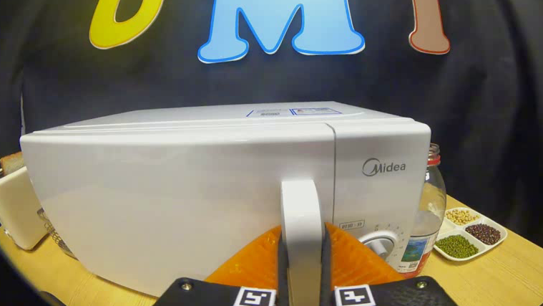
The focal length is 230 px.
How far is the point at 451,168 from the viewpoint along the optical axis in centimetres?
49.7

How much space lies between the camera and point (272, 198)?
0.145 meters

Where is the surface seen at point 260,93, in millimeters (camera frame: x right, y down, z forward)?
(-25, -135, 454)

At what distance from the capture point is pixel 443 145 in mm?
480

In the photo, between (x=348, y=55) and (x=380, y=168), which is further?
(x=348, y=55)

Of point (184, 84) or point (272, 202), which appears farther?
point (184, 84)

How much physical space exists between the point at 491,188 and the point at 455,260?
0.432 meters

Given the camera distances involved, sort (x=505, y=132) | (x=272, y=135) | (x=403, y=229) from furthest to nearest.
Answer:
(x=505, y=132) > (x=403, y=229) > (x=272, y=135)

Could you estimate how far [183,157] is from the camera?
13.7cm

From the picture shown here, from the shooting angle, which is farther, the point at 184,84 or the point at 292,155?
the point at 184,84

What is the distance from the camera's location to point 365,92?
17.36 inches

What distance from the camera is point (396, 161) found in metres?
0.140

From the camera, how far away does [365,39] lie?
401 mm

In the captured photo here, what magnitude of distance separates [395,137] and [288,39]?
14.86 inches

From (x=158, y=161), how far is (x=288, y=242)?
0.314 feet

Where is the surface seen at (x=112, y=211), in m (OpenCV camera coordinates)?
(-0.130, 0.057, 0.152)

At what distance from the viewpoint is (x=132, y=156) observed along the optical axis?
0.452 ft

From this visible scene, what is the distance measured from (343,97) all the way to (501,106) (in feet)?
1.548

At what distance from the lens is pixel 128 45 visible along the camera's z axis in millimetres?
441

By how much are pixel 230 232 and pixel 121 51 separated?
57.4cm

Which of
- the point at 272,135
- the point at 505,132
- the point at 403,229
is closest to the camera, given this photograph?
the point at 272,135

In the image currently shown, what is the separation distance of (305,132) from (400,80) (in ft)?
1.397

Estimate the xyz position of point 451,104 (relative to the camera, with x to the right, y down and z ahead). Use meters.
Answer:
(0.439, -0.129, 0.443)
